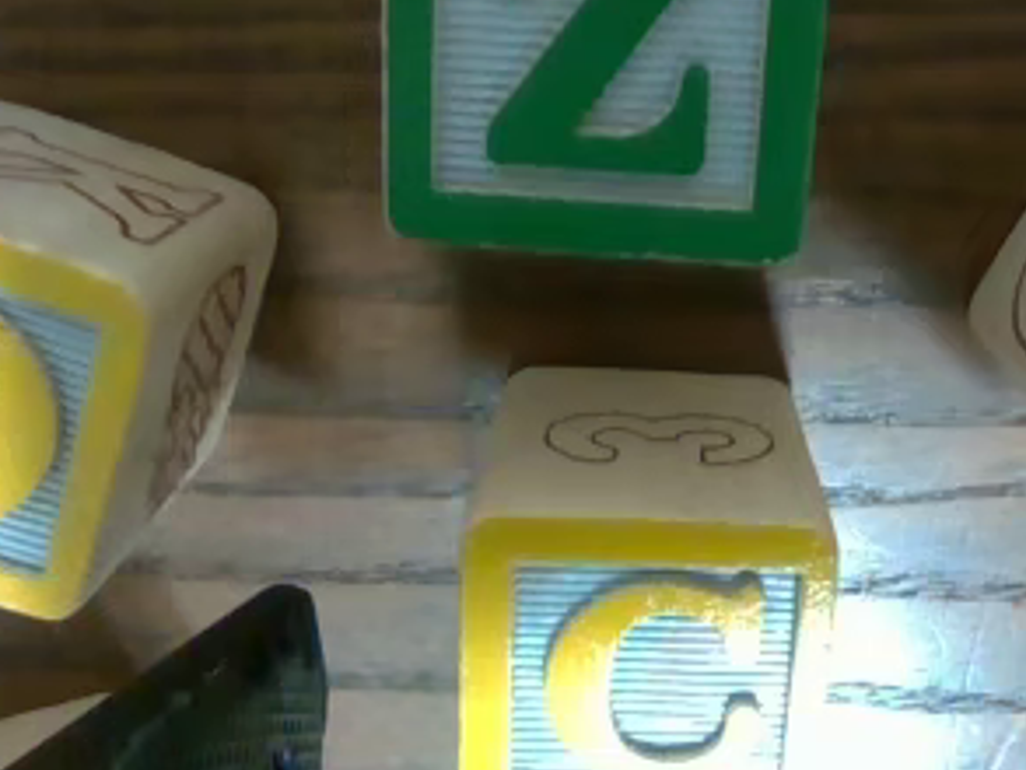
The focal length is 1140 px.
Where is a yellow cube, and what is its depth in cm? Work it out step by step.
Location: (649, 572)
Edges: (463, 600), (831, 600)
Apparent size = 831 - 463 = 368 px
Physical size ~ 2.9 cm
Distance from the camera = focal length * physical size / apparent size = 1140 * 2.9 / 368 = 9.0 cm
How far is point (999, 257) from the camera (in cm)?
11.3
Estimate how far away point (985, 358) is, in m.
0.116
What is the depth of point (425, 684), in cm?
12.5
